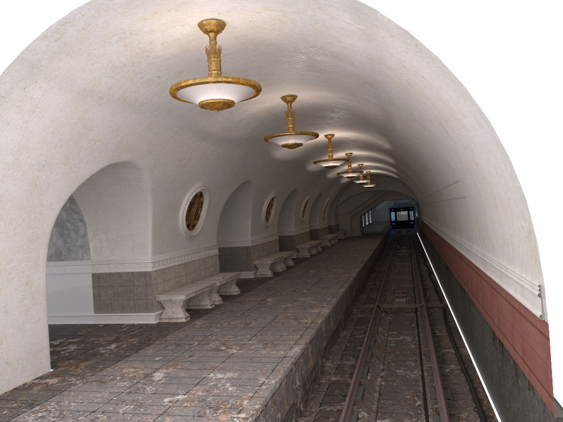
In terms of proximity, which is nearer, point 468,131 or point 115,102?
point 468,131

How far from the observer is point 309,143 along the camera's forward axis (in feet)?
47.1

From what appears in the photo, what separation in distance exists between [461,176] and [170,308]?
571 cm

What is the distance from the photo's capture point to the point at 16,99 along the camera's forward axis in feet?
16.5

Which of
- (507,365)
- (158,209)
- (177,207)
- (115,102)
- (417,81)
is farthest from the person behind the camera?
(177,207)

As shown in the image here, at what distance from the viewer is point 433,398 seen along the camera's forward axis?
23.2 feet

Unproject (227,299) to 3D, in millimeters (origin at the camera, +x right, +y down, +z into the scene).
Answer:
(-1236, 2035, 11243)

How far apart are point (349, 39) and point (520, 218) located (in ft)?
8.12

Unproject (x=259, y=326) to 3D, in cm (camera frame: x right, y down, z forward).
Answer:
(-37, 196, 824)

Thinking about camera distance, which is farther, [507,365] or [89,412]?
[507,365]

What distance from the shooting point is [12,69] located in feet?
15.4

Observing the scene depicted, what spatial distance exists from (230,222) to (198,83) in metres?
10.3

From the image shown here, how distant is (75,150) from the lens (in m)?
6.34

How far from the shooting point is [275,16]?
16.7 feet

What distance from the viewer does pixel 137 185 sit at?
858cm

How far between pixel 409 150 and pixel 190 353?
22.5 ft

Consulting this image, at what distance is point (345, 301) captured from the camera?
1140 centimetres

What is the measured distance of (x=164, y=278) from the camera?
9.53m

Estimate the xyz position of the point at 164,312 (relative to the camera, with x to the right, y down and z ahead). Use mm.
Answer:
(-2208, 1908, 9172)

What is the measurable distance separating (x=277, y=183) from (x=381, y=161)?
19.7 feet

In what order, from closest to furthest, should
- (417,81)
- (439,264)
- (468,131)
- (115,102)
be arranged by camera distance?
(468,131) → (417,81) → (115,102) → (439,264)

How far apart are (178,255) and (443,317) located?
22.7 ft

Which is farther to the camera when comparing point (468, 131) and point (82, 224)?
point (82, 224)
